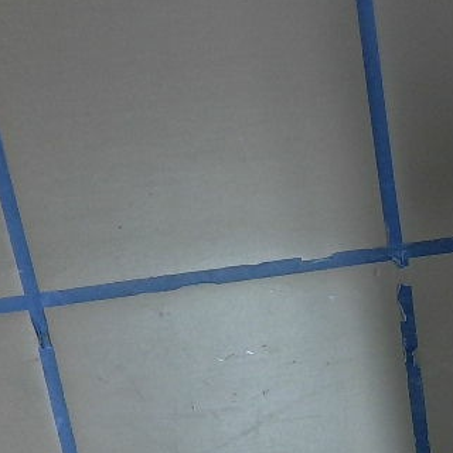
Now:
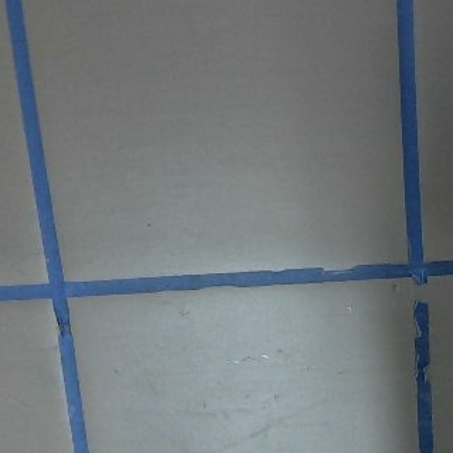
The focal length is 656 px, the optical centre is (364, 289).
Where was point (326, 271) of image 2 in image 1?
[304, 260]
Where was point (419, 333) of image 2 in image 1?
[405, 317]
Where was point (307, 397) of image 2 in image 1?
[296, 390]
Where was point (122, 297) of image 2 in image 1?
[99, 304]
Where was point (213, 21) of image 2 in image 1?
[166, 14]
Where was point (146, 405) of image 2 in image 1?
[133, 411]
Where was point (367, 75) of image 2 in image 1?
[329, 57]
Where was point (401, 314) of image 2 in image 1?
[384, 299]
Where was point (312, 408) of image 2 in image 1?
[301, 401]
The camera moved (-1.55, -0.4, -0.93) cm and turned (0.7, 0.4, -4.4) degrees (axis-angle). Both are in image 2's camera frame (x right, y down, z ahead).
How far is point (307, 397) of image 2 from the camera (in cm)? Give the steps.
In image 1: (296, 390)
Lens distortion: small
Without the rotation = (296, 390) rotated by (-0.7, -0.4, 4.4) degrees = (283, 393)
Shift in x = 283 - 307 = -24 px
Pixels from centre = 283 - 364 = -81 px
Depth = (focal length * move right - pixels from centre * move ahead) / shift = (656 * (-1.55) - (-81) * (-0.93)) / (-24) = (-1016.8 - 75.33) / (-24) = -1092.13 / (-24) = 45.5 cm
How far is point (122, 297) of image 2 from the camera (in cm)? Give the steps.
In image 1: (99, 304)
Lens distortion: small
Without the rotation = (99, 304) rotated by (-0.7, -0.4, 4.4) degrees = (93, 291)
Shift in x = 93 - 122 = -29 px
Pixels from centre = 93 - 364 = -271 px
Depth = (focal length * move right - pixels from centre * move ahead) / shift = (656 * (-1.55) - (-271) * (-0.93)) / (-29) = (-1016.8 - 252.03) / (-29) = -1268.83 / (-29) = 43.8 cm
